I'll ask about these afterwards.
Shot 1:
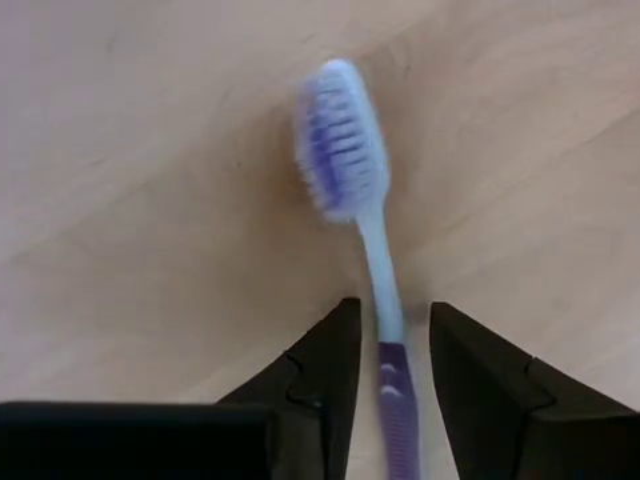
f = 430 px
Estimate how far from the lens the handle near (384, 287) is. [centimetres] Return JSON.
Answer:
{"answer_cm": 9.9}
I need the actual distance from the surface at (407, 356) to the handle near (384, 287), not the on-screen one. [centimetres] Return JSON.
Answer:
{"answer_cm": 2.0}
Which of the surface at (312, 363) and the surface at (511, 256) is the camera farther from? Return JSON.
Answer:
{"answer": "surface at (511, 256)"}
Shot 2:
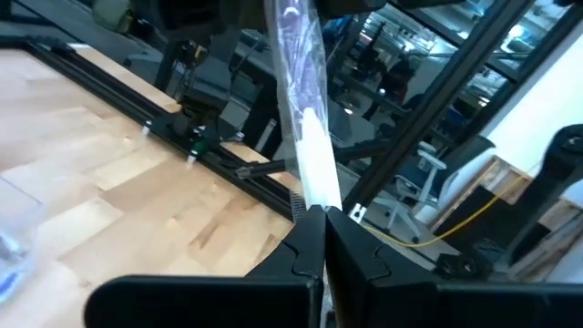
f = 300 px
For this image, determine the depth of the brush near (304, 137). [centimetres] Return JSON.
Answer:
{"answer_cm": 11.6}
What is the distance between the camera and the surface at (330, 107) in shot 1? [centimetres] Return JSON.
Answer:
{"answer_cm": 8.6}
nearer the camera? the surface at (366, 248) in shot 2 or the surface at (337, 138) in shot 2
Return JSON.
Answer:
{"answer": "surface at (366, 248) in shot 2"}
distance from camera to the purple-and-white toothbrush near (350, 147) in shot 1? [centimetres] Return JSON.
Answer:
{"answer_cm": 8.7}
